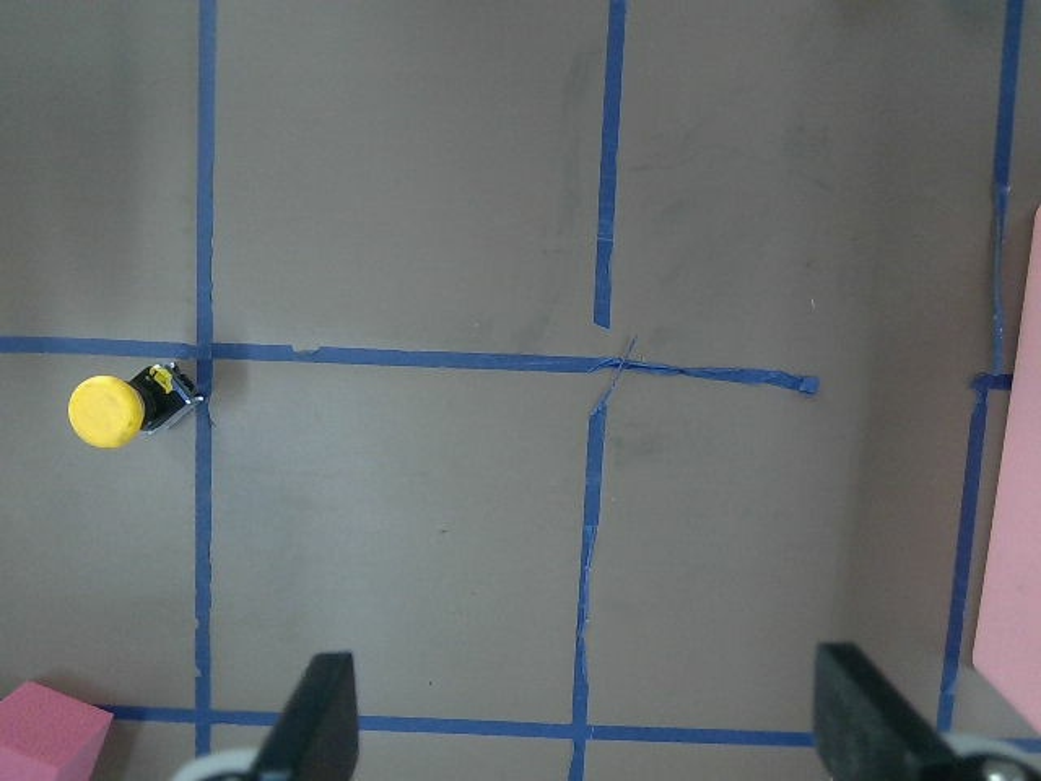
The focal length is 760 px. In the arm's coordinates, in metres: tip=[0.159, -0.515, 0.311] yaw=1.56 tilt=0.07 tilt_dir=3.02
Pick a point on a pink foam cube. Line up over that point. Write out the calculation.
Pink foam cube: at (52, 733)
Spot straight below the gripper: (544, 468)
Error right in the image ~ -0.299 m
Error up in the image ~ -0.148 m
Image right, in the arm's axes = (cos(yaw), sin(yaw)) = (cos(1.56), sin(1.56)) = (0.011, 1.000)
Image up, in the arm's axes = (-sin(yaw), cos(yaw)) = (-1.000, 0.011)
Move = error right * image right + error up * image up = -0.299 * (0.011, 1.000) + (-0.148) * (-1.000, 0.011) = (0.145, -0.301) m
New position = tip + move = (0.159, -0.515) + (0.145, -0.301) = (0.304, -0.816) m
Length of the move = sqrt(0.145**2 + (-0.301)**2) = 0.334 m
Lined up before the move (within 0.02 m)? 0.334 >= 0.02, so no
